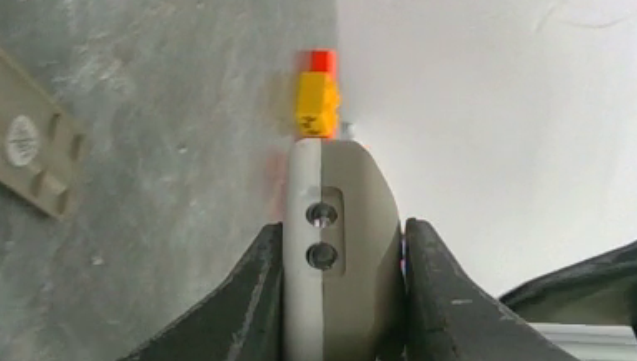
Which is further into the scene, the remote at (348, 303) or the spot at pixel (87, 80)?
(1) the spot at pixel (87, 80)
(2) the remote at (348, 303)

1

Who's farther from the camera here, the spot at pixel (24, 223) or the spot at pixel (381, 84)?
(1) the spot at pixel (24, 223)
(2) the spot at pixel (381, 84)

2

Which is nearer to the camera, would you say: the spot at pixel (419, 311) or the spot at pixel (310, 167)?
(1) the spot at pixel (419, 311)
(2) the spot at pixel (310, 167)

1

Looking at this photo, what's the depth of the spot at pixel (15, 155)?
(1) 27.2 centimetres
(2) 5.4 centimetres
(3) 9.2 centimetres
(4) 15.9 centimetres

4

